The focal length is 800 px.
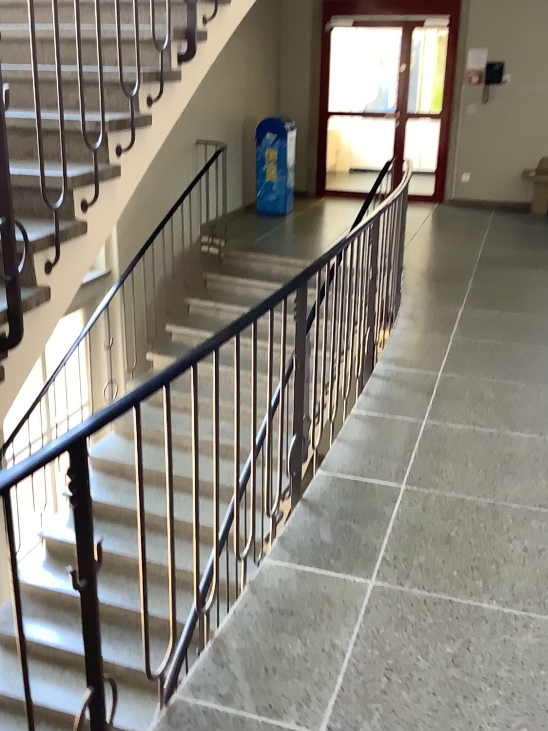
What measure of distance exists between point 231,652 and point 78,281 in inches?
51.8

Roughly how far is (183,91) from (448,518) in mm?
2080

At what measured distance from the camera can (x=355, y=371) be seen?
3.75m

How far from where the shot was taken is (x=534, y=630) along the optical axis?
244cm

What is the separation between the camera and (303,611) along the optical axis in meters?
2.52

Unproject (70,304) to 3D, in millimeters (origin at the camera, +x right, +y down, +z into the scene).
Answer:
(-694, -208, 2710)

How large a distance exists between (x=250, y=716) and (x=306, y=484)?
1254 millimetres

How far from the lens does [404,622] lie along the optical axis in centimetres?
248

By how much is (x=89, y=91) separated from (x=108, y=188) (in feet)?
1.44

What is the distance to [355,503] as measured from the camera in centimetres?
315

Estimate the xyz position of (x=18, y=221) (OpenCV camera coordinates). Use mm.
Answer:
(-805, -451, 2486)

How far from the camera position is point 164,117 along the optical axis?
10.6 ft

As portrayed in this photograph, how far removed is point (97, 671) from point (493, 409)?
8.83 ft

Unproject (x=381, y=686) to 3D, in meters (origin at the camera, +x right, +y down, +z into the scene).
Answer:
(0.30, 0.88, 2.23)

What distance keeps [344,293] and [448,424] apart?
890 millimetres

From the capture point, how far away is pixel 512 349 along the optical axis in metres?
4.90

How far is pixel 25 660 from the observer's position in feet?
6.07

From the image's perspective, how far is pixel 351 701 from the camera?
217cm
